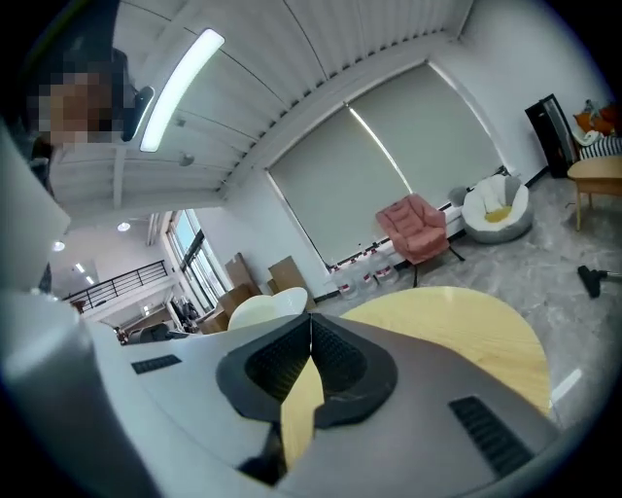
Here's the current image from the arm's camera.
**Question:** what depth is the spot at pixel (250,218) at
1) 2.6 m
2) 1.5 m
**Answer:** 1

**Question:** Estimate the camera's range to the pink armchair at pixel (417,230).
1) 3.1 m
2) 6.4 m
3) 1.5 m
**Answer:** 3

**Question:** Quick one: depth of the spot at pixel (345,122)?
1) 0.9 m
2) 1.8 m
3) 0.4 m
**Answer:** 2

